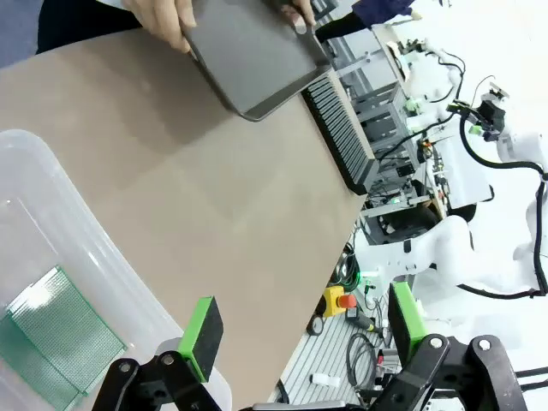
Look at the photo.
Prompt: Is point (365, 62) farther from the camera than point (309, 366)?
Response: yes

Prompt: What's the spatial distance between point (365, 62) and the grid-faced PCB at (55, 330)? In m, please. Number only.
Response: 2.423

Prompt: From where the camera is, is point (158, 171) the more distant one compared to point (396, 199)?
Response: no

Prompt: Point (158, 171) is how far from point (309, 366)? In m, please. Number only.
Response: 0.646

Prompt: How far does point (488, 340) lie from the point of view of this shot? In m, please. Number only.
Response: 0.082

